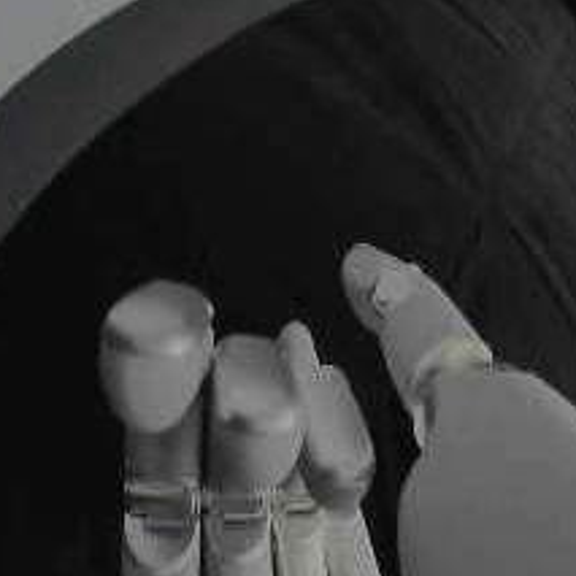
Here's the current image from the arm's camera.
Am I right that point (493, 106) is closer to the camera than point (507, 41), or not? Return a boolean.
true
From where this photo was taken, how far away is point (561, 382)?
82.7 cm from the camera.
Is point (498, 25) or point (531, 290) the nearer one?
That's point (531, 290).
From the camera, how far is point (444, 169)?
I'd estimate 86.3 cm.
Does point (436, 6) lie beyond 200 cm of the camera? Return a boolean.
false
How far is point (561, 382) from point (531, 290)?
About 23.9 cm, straight-line.
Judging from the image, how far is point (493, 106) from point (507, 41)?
Close to 47.0 cm.
